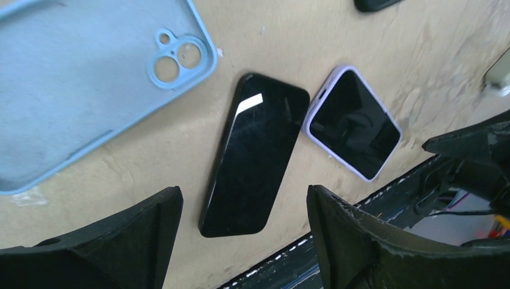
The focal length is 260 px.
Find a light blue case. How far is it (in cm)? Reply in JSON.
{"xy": [82, 46], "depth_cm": 14.2}
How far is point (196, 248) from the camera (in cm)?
24.0
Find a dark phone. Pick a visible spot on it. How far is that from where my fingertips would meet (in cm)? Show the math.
Where the fingertips would meet: at (245, 190), depth ≈ 14.8 cm
Dark phone: at (270, 102), depth ≈ 20.9 cm
Ahead = object depth - fingertip depth = 20.9 - 14.8 = 6.1 cm
Right of the fingertips ≈ 1.7 cm
Down from the fingertips ≈ -6.1 cm
Total distance = √(ahead² + right² + down²) = √(6.1² + 1.7² + (-6.1)²) = 8.8 cm
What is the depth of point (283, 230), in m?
0.293
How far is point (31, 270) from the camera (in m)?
0.051
